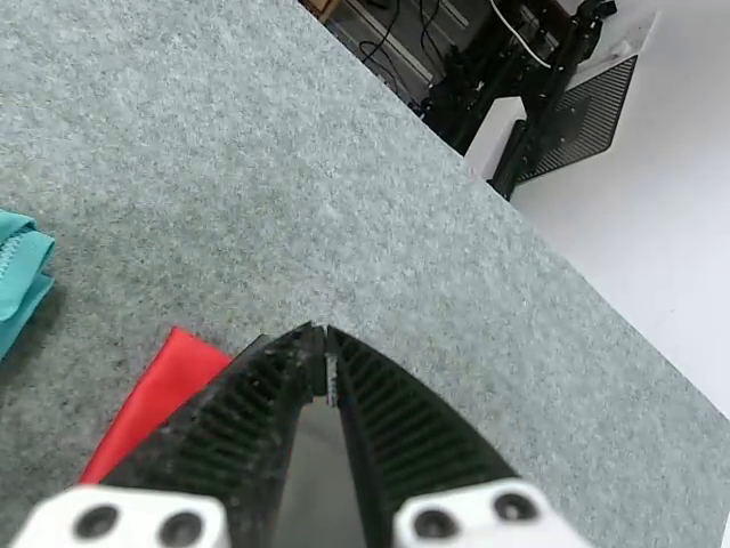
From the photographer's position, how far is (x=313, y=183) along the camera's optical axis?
34.0 centimetres

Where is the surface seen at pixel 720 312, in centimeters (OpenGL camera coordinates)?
(43.8, -5.4, -62.9)

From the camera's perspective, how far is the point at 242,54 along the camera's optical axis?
33.3 cm

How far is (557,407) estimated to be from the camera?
399 mm

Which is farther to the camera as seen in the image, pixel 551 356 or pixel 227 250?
pixel 551 356

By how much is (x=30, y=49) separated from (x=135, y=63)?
53 millimetres

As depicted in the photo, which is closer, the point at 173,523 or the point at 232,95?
the point at 173,523

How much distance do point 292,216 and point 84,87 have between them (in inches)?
5.32

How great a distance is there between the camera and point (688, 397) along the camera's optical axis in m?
0.465

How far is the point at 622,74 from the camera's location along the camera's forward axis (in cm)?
103.2

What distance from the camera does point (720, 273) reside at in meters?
0.655

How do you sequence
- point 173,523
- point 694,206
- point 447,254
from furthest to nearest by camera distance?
point 694,206 > point 447,254 > point 173,523

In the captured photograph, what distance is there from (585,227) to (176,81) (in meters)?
0.762

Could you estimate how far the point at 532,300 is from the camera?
1.330 feet

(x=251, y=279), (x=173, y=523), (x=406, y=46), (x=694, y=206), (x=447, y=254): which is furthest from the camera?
(x=406, y=46)

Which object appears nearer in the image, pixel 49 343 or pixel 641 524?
pixel 49 343

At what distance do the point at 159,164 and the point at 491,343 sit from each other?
10.03 inches

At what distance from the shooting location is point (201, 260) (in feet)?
0.986

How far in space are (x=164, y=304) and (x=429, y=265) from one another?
179mm

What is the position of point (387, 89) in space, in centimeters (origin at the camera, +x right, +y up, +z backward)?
(2.1, 13.0, -37.8)

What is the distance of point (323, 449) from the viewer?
285mm

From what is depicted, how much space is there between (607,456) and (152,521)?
425mm

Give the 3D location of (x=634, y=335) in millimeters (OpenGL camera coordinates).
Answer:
(238, -58, -449)
